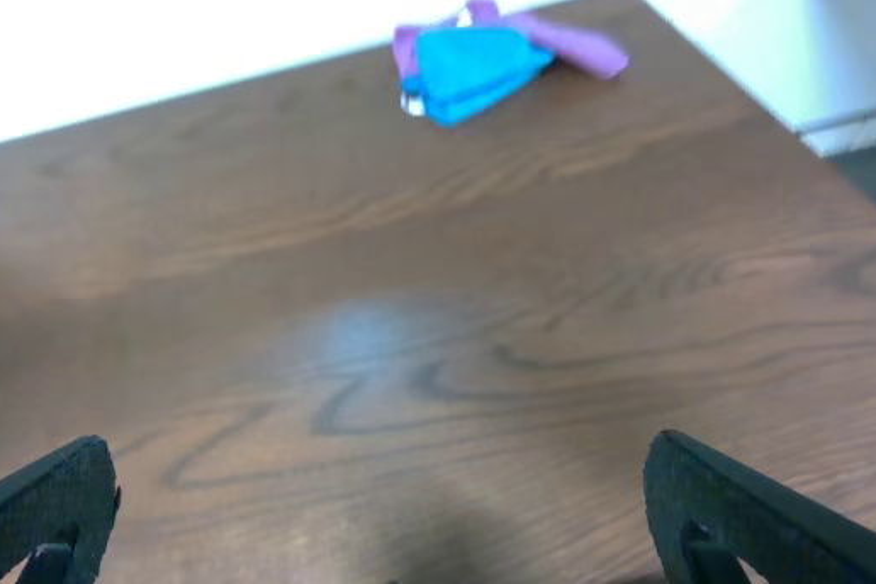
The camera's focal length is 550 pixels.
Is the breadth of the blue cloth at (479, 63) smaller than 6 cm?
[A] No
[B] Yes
A

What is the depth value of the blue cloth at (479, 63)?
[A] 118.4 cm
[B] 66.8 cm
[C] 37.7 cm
B

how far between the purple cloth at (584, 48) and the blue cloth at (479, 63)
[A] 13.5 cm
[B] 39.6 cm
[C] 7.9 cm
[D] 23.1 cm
A

